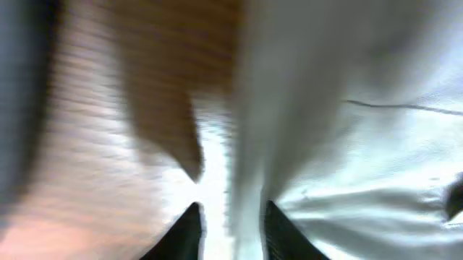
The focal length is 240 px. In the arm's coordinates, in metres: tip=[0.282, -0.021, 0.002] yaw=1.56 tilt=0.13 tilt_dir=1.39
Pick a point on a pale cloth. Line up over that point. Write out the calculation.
Pale cloth: pixel (362, 145)
Spot straight below the gripper: (226, 185)
Error right in the image ~ 0.064 m
Error up in the image ~ 0.018 m
Image right, in the arm's axes = (cos(yaw), sin(yaw)) = (cos(1.56), sin(1.56)) = (0.011, 1.000)
Image up, in the arm's axes = (-sin(yaw), cos(yaw)) = (-1.000, 0.011)
Move = error right * image right + error up * image up = 0.064 * (0.011, 1.000) + 0.018 * (-1.000, 0.011) = (-0.017, 0.064) m
Goal = tip + move = (0.282, -0.021) + (-0.017, 0.064) = (0.265, 0.043) m
Length of the move = sqrt((-0.017)**2 + 0.064**2) = 0.066 m
Lined up before moving (within 0.02 m)? 0.066 >= 0.02, so no
